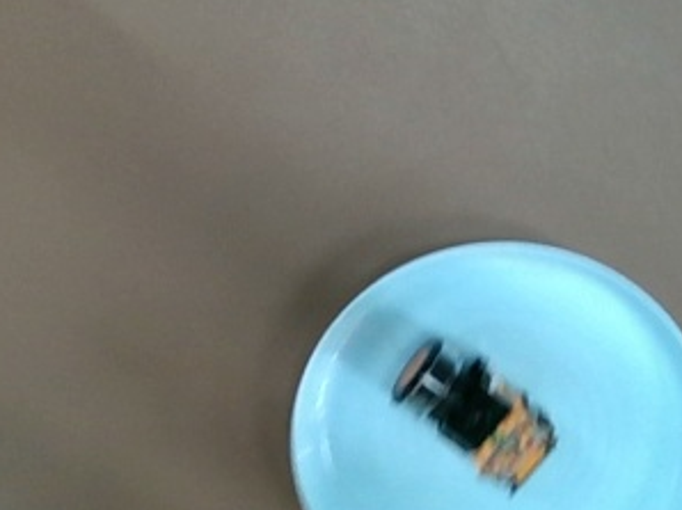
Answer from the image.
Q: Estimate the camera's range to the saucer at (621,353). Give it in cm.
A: 39.2 cm
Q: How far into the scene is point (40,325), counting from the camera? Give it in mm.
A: 427 mm
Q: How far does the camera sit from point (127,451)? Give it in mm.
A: 435 mm
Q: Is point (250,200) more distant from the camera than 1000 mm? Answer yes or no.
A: no
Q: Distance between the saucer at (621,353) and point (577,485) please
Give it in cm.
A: 6.6 cm
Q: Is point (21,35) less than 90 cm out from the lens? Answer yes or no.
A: yes
